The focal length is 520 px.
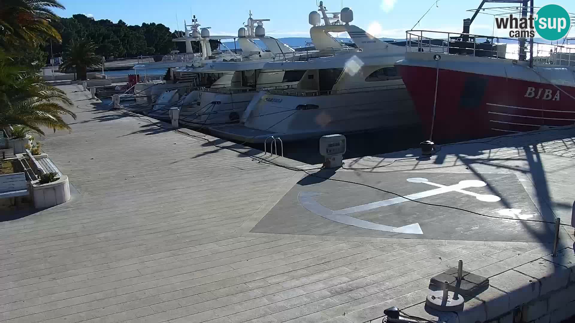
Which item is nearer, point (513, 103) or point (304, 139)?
point (513, 103)

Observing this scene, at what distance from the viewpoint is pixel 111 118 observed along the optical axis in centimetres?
2273

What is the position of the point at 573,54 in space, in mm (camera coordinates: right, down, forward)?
(11149, -4176, 20406)

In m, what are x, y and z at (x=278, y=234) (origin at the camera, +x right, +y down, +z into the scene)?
(-0.13, 1.01, 7.25)

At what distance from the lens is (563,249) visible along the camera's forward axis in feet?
20.4

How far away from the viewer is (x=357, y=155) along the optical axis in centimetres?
1817

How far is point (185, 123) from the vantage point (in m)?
24.1

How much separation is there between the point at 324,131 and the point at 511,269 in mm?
15606

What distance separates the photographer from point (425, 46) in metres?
24.6

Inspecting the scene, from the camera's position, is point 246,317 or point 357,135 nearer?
point 246,317

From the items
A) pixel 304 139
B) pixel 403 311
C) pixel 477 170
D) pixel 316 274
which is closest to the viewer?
pixel 403 311

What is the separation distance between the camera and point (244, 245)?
270 inches

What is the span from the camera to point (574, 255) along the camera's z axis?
5.98 m

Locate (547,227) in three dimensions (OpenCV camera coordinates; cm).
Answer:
(351, 89, 705)

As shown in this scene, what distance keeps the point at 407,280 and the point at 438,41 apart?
76.8 ft

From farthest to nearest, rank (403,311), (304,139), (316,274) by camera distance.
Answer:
(304,139) → (316,274) → (403,311)

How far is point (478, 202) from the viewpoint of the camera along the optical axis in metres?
8.37

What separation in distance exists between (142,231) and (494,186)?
6.01 meters

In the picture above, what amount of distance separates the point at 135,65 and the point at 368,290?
36265 millimetres

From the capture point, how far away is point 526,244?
6492 mm

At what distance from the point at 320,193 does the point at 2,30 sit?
12.8 meters

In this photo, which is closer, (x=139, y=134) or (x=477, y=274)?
(x=477, y=274)

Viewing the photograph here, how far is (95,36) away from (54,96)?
68140 mm
